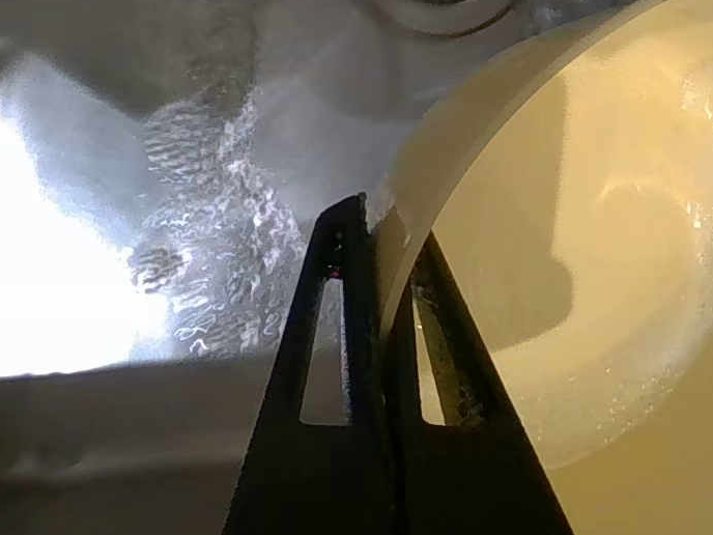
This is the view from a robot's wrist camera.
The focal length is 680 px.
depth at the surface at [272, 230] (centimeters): 32.9
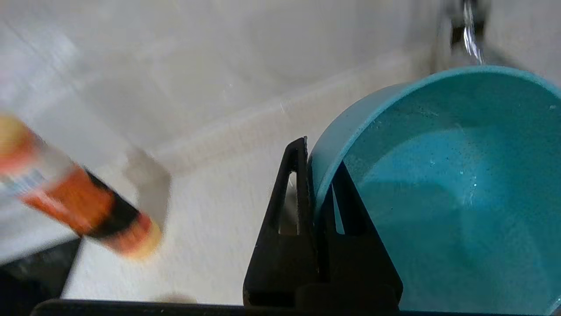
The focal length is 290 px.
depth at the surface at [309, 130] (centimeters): 42.2
